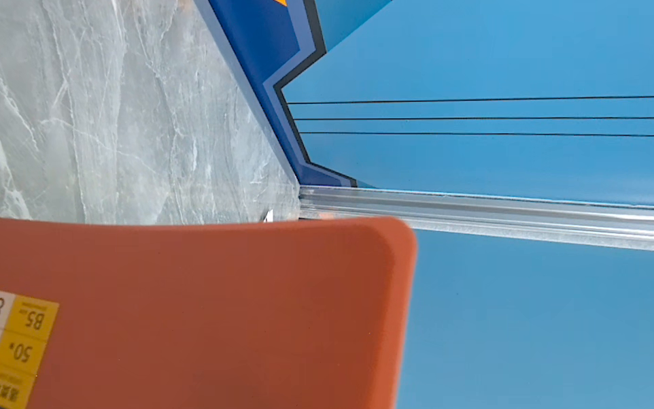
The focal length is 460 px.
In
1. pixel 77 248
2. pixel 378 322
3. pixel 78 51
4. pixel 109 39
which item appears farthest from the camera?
pixel 109 39

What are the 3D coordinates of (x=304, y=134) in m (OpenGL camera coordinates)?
(-0.038, 0.089, -0.664)

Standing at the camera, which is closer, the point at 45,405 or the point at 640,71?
the point at 45,405

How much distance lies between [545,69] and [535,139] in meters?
0.128

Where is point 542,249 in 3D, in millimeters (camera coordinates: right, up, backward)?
(303, -68, -769)

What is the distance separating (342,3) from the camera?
0.437 meters

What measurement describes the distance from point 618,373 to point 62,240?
0.760 meters

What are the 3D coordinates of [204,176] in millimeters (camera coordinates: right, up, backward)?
(-113, 24, -410)

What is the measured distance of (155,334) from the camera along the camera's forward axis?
93 millimetres

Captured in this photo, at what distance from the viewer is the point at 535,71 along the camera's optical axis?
501 mm

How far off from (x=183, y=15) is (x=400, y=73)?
0.808 feet

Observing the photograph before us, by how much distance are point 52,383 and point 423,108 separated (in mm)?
525

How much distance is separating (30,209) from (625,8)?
445mm

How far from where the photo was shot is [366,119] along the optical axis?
61.3 centimetres

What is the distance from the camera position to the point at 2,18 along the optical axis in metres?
0.191

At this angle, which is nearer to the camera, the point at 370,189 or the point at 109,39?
the point at 109,39

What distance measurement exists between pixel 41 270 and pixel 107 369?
0.042m

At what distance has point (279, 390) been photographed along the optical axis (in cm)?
8.0

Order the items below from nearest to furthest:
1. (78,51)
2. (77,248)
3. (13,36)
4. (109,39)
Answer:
(77,248) < (13,36) < (78,51) < (109,39)

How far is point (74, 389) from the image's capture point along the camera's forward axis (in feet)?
0.310

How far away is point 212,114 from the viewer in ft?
1.370

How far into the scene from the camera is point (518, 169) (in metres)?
0.687
